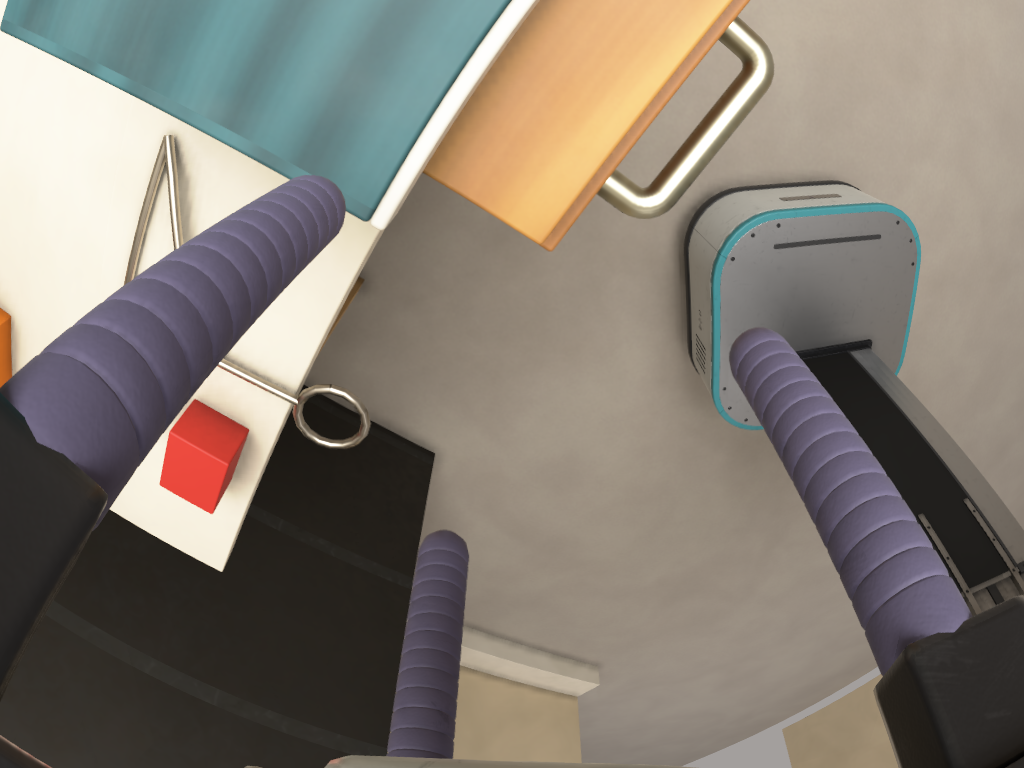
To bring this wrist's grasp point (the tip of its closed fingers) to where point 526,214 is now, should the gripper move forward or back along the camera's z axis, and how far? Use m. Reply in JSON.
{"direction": "forward", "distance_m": 0.053}

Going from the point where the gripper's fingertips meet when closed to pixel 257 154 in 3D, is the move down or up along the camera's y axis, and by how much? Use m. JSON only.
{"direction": "up", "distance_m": 0.077}

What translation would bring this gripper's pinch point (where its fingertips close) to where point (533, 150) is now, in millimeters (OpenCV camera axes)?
(9, -84, 39)

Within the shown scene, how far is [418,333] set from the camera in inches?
49.62

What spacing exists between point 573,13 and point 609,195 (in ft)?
0.32

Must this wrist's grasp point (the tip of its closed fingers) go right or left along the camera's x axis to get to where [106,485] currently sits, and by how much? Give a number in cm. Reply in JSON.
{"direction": "left", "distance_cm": 3.7}

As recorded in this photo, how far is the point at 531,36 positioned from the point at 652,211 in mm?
111

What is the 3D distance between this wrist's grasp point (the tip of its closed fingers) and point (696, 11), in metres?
0.15

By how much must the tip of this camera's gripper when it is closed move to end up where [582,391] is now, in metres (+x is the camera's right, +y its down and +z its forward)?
(0.182, 0.020, 1.208)

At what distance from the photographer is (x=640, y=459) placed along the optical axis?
147.7 cm

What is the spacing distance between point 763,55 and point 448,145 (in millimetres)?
156

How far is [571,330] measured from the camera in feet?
4.11

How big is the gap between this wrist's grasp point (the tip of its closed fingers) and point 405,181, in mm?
75

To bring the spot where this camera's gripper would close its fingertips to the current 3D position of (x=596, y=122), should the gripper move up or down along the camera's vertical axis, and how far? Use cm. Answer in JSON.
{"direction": "up", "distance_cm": 9.4}

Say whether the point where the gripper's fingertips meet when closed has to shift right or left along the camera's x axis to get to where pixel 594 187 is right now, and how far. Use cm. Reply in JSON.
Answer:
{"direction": "right", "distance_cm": 3.4}

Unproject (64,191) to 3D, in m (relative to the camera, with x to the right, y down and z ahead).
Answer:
(-0.368, -0.158, 0.305)

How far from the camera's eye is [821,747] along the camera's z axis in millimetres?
2654

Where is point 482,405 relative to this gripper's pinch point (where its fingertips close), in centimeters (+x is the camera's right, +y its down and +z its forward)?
(-7.6, 5.6, 123.5)

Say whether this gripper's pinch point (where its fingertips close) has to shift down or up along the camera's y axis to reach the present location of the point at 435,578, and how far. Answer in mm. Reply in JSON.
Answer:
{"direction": "down", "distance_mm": 59}

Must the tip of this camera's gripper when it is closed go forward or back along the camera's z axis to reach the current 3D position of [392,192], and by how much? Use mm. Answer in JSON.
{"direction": "forward", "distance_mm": 21}
